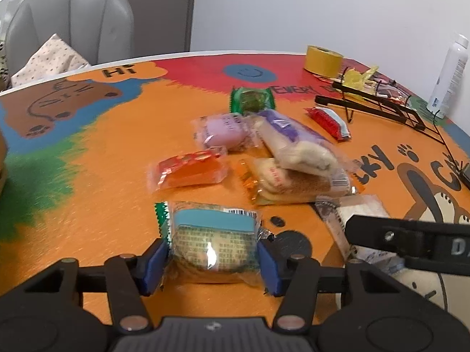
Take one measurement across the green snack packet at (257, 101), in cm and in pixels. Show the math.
True span ≈ 5.1 cm
Edges: (229, 101), (274, 101)
Span in the image = 274 - 229 = 45 px
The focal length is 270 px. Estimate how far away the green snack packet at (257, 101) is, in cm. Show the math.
Depth = focal length × true span / span in the image = 270 × 5.1 / 45 = 30.6 cm
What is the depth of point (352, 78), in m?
0.420
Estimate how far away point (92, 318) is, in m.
0.057
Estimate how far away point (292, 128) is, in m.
0.203
